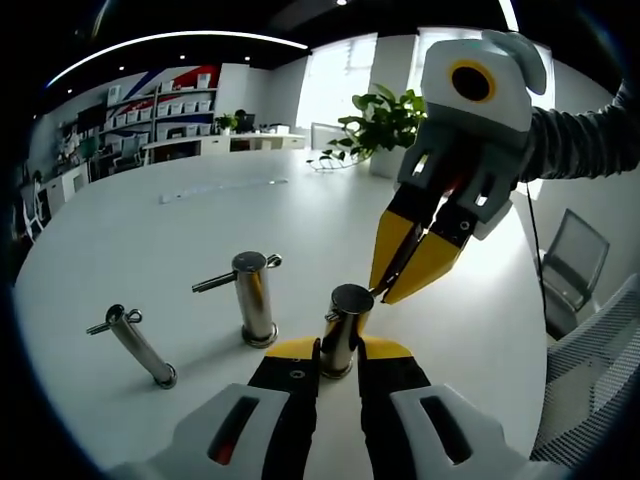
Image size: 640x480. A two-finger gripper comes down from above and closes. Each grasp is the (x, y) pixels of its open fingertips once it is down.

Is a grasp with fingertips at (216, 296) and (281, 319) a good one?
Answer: Yes

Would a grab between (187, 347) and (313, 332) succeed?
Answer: No

